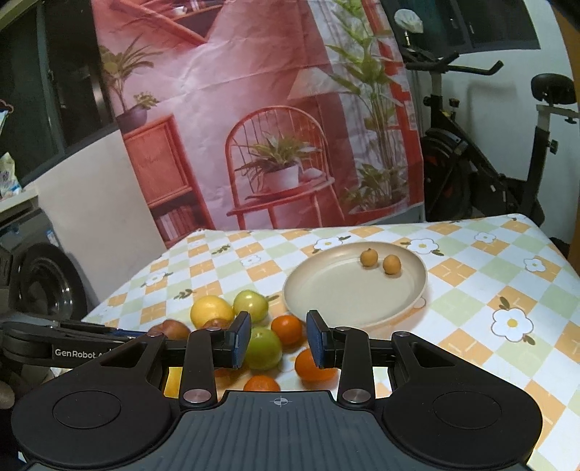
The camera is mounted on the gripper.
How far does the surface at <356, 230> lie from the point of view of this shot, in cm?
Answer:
Relative to the camera, the surface at <356, 230> sits at a depth of 53.4 centimeters.
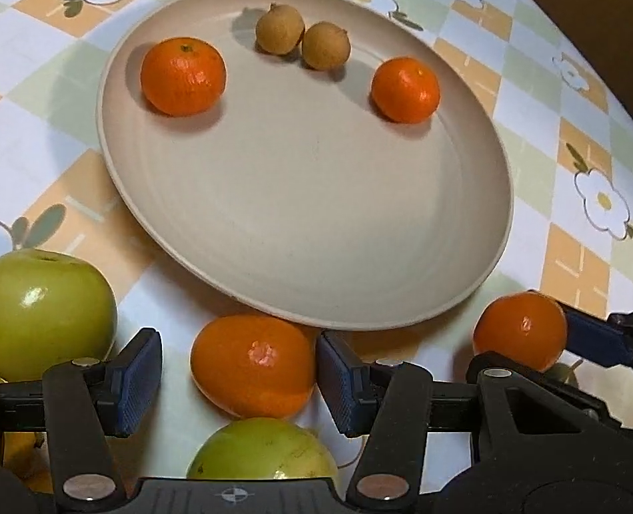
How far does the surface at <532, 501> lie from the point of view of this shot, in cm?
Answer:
Relative to the camera, the surface at <532, 501> sits at a depth of 5.8 centimeters.
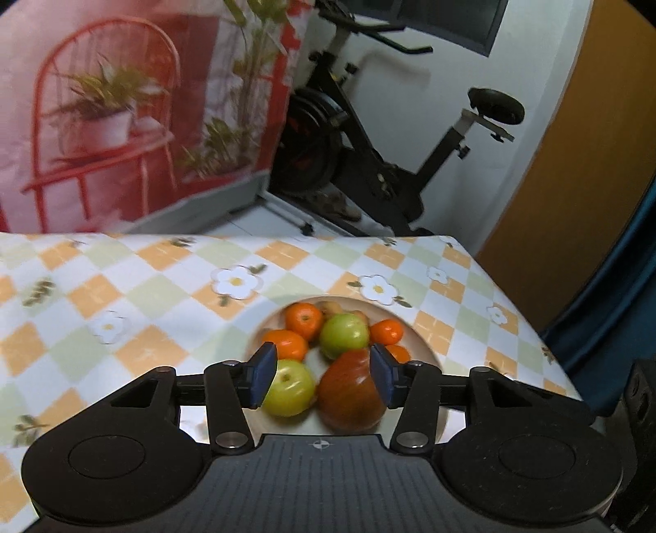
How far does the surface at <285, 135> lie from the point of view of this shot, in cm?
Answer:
Relative to the camera, the surface at <285, 135> sits at a depth of 121.0 centimeters.
